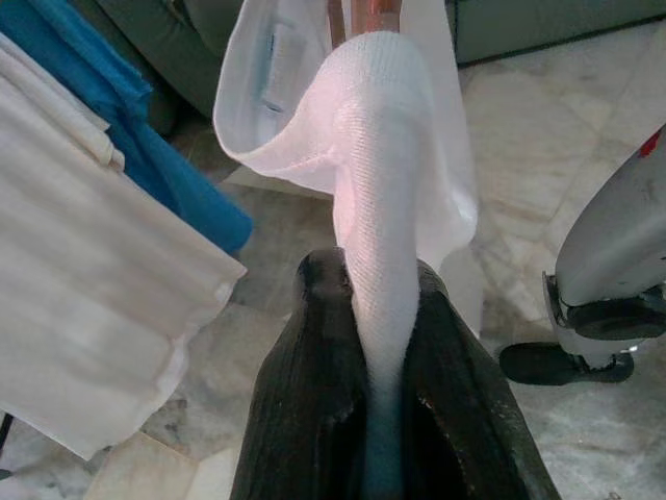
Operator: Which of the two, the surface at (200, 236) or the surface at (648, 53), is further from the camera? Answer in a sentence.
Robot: That would be the surface at (648, 53).
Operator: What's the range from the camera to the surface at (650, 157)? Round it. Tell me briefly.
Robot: Close to 27 cm.
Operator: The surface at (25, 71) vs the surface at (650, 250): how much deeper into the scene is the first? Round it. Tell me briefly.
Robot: by 23 cm
